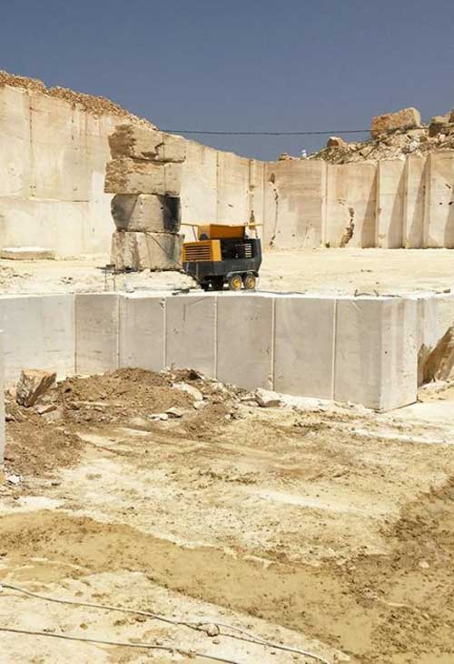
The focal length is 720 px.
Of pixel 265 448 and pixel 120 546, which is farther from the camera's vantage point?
pixel 265 448

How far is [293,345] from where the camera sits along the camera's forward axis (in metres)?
8.94

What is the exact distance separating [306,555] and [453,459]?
263 centimetres

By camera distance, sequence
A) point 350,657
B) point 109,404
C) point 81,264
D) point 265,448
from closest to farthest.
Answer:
point 350,657 < point 265,448 < point 109,404 < point 81,264

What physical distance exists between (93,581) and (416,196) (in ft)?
73.6

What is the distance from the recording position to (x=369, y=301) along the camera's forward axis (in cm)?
840

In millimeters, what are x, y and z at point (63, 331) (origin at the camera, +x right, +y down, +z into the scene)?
(-2331, -6, 10305)

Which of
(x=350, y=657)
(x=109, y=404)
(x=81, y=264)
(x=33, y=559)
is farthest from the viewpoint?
(x=81, y=264)

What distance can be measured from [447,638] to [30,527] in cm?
285

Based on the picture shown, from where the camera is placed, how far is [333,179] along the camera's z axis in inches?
1009

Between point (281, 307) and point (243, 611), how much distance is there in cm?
538

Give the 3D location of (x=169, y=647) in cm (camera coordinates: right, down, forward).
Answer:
(-28, 155, 357)

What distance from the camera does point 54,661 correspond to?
3410mm

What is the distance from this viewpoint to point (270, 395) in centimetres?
888

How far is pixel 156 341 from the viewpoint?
9945 millimetres

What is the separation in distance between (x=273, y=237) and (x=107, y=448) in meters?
18.6

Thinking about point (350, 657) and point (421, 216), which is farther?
point (421, 216)

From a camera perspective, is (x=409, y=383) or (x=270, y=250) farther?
(x=270, y=250)

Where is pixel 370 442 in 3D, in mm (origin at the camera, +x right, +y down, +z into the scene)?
(1435, 1107, 7270)

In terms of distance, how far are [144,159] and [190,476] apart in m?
10.7

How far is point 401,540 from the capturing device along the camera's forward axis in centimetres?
501

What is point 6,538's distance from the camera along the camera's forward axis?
15.9 feet

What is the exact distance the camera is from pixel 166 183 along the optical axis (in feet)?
52.6
